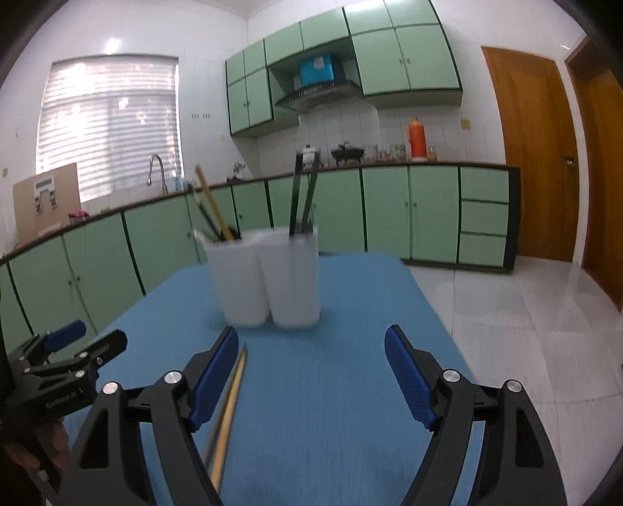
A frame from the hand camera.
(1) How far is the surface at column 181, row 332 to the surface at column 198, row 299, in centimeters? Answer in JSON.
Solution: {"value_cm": 11.0}
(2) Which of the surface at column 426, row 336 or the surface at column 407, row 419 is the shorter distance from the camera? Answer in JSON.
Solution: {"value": "surface at column 407, row 419"}
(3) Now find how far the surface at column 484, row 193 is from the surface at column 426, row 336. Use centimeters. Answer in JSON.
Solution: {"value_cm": 152.5}
